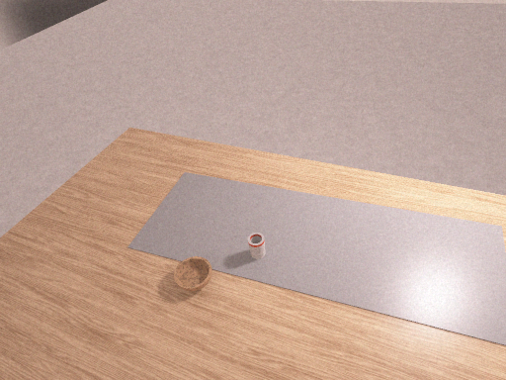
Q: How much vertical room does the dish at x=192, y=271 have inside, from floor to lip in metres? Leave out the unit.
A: 0.016
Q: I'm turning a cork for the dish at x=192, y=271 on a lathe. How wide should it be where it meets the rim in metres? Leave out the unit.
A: 0.058
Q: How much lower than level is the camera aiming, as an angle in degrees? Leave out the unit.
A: 42
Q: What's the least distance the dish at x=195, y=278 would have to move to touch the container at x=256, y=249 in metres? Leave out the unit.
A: 0.075
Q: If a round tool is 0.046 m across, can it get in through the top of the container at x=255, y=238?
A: No.
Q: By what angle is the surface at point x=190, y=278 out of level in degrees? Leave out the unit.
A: 0
